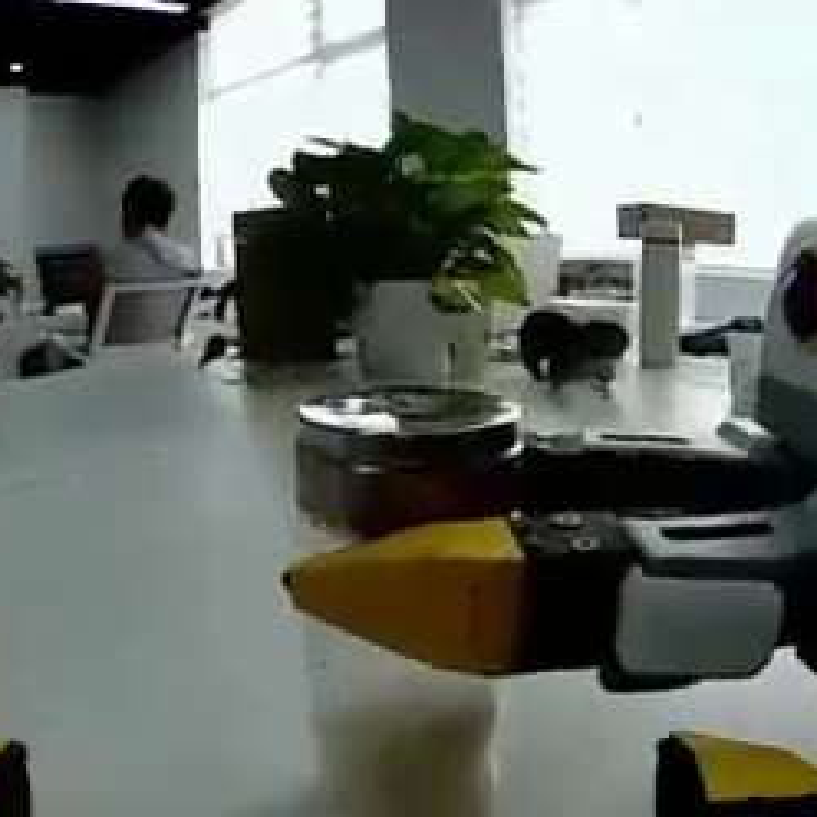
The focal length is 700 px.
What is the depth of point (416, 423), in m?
0.154
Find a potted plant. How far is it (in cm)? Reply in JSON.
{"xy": [416, 215], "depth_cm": 86.9}
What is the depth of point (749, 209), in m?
1.945
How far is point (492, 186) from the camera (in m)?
0.865
